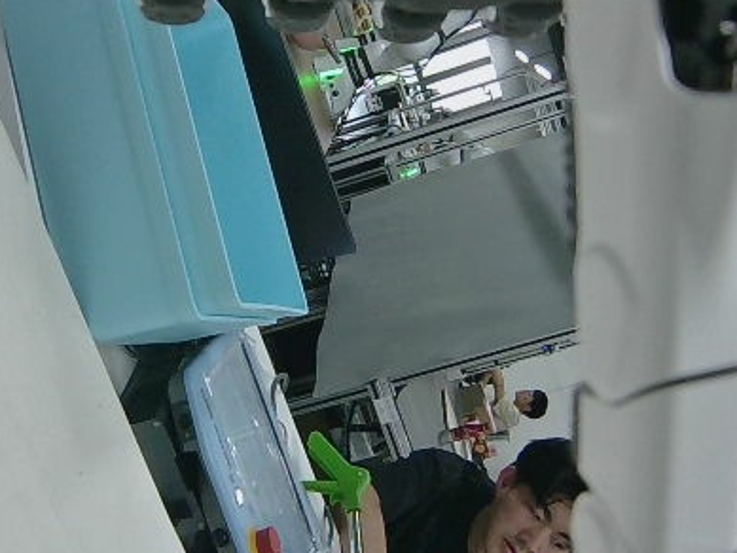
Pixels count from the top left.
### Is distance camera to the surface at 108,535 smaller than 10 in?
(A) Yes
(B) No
B

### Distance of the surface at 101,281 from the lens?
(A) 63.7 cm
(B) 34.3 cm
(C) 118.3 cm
A

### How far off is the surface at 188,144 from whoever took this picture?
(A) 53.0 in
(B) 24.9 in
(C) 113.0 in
B

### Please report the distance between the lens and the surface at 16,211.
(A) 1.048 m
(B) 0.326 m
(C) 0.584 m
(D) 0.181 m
C

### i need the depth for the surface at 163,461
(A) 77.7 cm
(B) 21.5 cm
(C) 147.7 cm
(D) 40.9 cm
A

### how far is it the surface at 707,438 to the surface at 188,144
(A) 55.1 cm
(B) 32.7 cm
A

